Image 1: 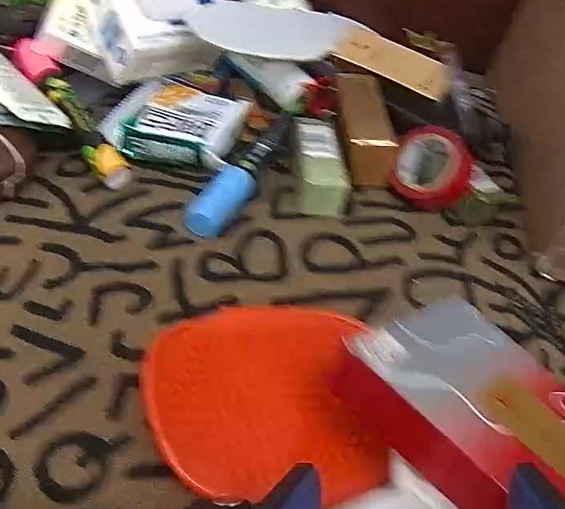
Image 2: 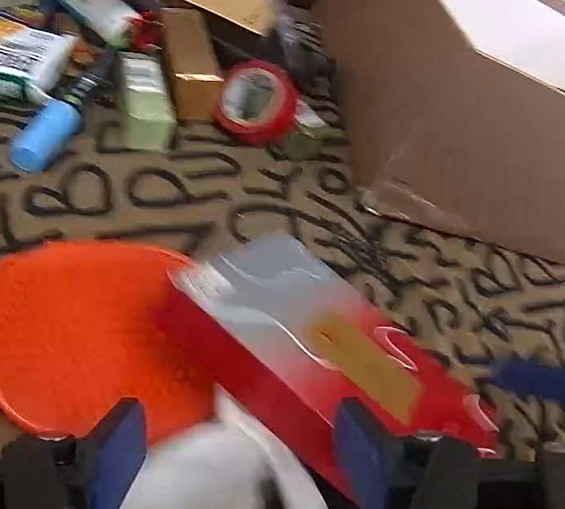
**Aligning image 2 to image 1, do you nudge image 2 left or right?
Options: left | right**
right

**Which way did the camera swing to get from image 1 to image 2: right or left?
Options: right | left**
right

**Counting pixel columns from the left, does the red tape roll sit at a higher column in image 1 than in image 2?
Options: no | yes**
yes

